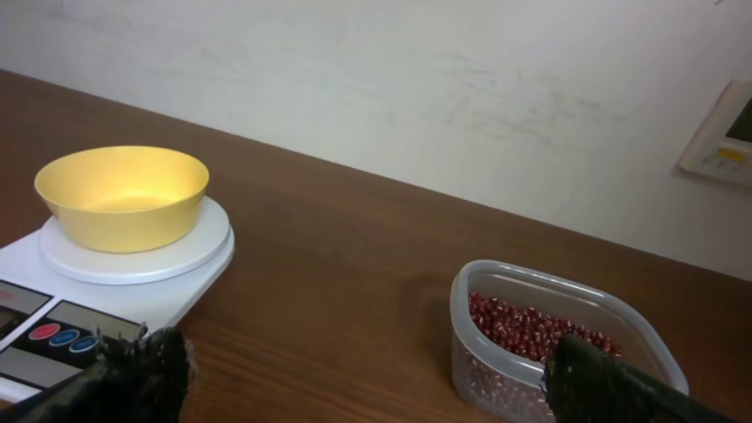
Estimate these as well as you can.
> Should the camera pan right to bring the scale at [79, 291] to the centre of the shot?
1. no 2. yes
1.
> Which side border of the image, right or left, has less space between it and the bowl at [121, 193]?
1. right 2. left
2.
